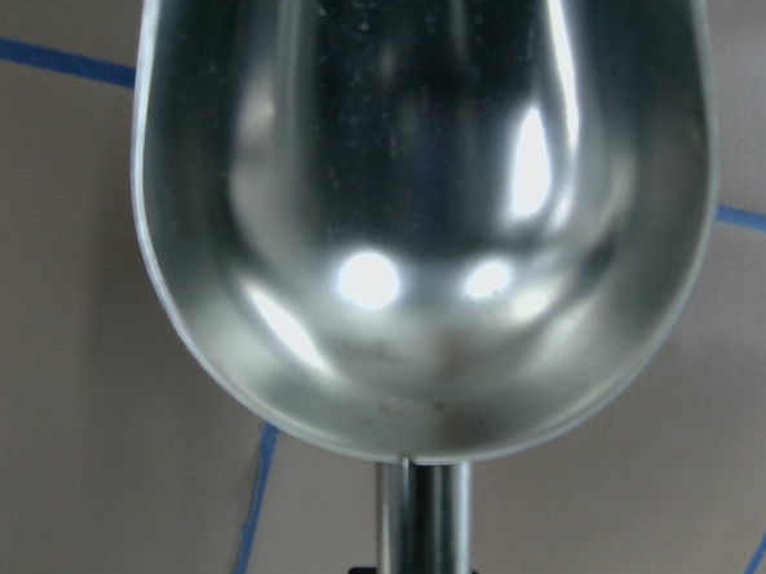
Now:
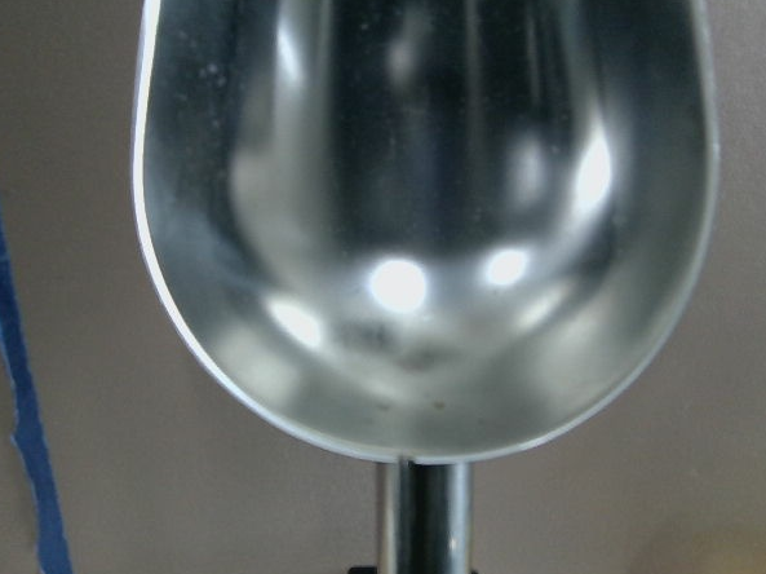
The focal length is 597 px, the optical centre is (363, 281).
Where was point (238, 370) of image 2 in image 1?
moved
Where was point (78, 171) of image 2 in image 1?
hidden
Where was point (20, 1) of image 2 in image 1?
hidden
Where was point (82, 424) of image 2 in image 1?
[277, 529]
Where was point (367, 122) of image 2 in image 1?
moved
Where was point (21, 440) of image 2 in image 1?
[248, 532]
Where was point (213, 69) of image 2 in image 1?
moved
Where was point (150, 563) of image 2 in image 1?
out of view
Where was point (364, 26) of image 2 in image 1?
moved
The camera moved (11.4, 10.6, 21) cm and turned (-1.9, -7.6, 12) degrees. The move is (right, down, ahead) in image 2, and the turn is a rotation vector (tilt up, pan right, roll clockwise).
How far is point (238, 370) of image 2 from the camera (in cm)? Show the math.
Same point in image 1: it moved, so can't triangulate
Depth by eye: about 11.7 cm
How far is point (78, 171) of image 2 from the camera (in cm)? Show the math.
Same point in image 1: hidden, so can't triangulate
Depth by eye: about 15.6 cm
